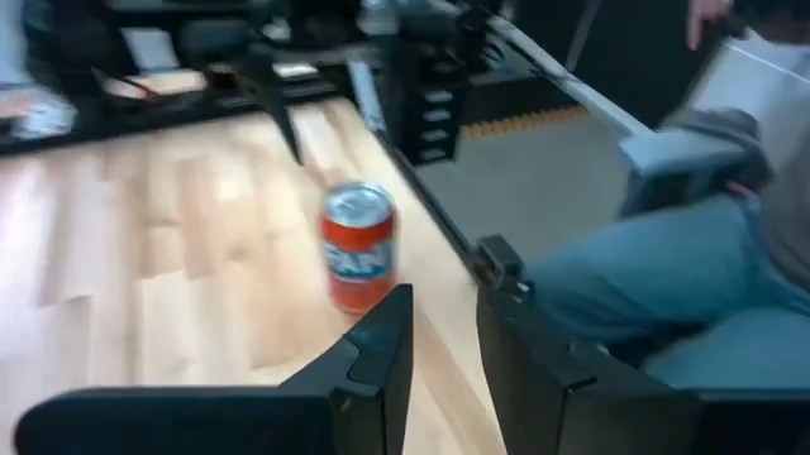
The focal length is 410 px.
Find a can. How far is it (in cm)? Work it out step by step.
Location: (358, 216)
Edges: (324, 248), (394, 248)
Size in pixels = 394 − 324 = 70 px
Real size ≈ 5.7 cm
Distance from the camera = focal length × real size / size in pixels = 410 × 5.7 / 70 = 33.4 cm
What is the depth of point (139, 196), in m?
0.494
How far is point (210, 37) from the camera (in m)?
0.269
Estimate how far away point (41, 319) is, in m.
0.375
